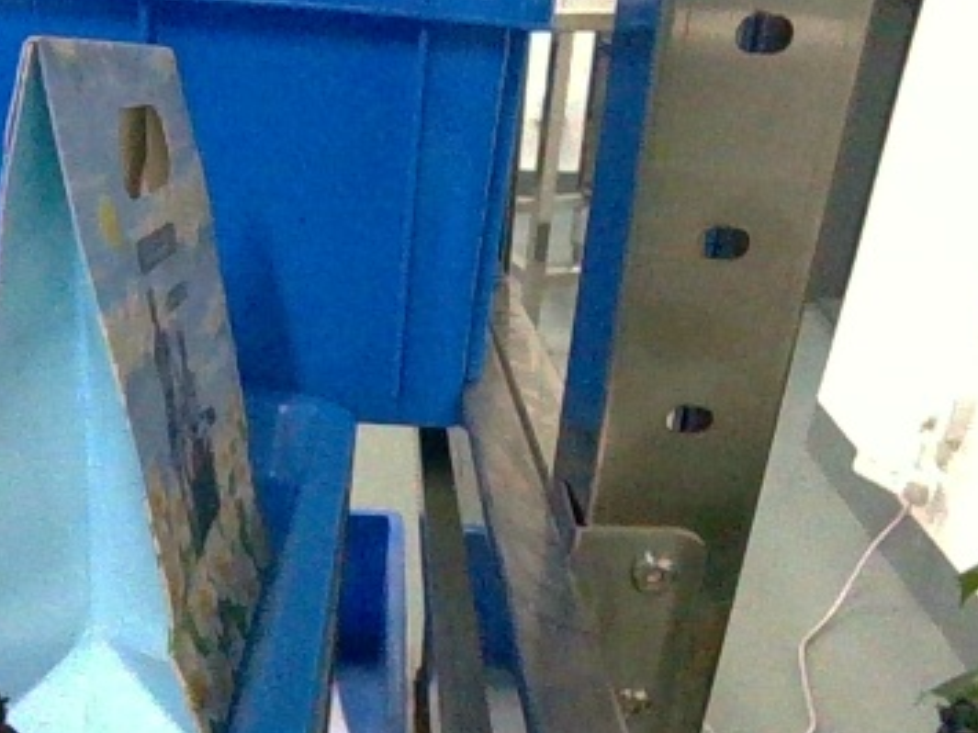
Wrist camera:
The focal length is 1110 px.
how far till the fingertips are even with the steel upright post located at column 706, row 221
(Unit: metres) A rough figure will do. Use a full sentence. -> The forward offset of the steel upright post located at column 706, row 221 from the gripper's fingertips along the tool axis is 0.21 m.
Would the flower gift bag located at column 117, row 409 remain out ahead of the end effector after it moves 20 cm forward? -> no
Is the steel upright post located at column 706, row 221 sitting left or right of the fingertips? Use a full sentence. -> To line up with the steel upright post located at column 706, row 221, the gripper must shift right.
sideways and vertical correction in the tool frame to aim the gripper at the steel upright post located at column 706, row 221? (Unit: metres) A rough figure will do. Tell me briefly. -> Shift 0.08 m to the right and 0.02 m down.
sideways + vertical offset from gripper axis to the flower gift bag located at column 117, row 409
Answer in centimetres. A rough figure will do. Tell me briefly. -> Shift 7 cm to the left and 5 cm down.
